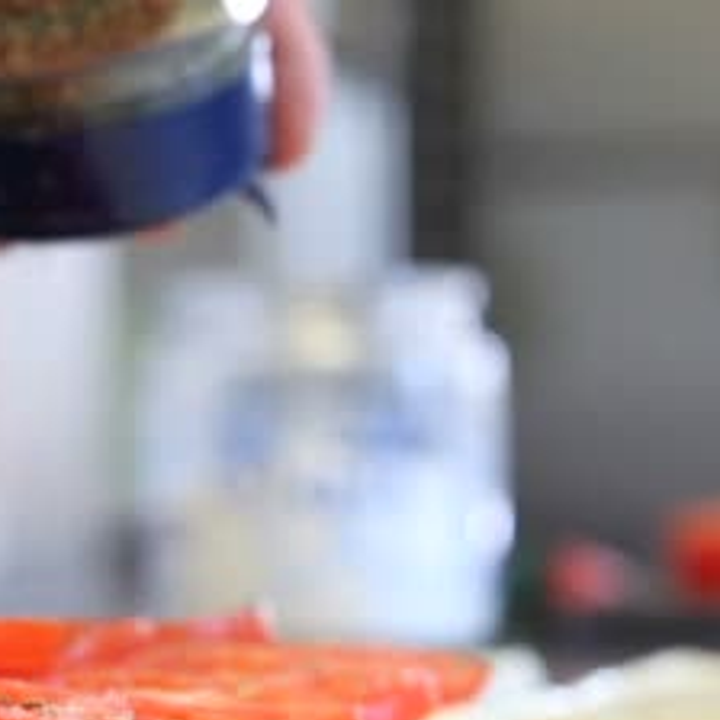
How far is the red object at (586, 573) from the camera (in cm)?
128.9
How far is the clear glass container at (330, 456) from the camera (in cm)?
139.4
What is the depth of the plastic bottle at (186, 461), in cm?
152.0
